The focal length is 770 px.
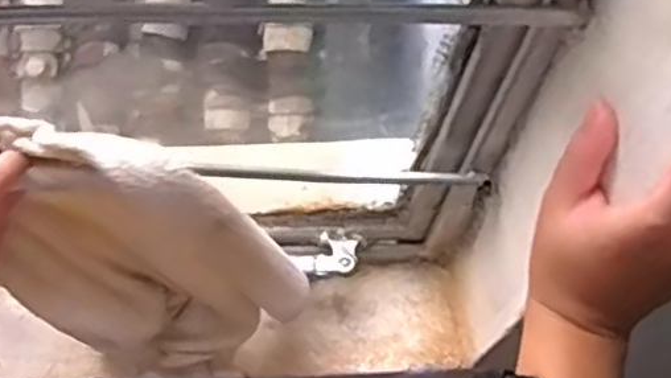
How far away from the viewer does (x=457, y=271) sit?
643mm

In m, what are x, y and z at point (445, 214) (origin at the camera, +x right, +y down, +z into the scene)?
(0.079, 0.019, 0.578)

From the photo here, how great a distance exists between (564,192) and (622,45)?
0.07m

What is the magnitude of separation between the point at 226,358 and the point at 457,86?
286 mm

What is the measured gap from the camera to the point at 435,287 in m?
0.65

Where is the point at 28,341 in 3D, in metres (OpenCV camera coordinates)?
(-0.248, 0.124, 0.592)

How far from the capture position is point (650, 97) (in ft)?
1.05

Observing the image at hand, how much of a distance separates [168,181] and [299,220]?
0.592ft

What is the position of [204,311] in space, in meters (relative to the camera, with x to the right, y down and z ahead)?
(-0.100, 0.093, 0.572)

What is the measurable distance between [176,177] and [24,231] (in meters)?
0.12

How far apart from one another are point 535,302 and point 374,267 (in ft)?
0.88

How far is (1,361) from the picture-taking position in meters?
0.58

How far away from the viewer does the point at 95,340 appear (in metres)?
0.54

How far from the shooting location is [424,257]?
2.088 feet

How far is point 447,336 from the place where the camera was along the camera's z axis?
0.63 metres

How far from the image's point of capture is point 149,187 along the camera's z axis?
45.1 cm

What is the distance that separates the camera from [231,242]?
0.50m

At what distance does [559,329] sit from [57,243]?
321mm
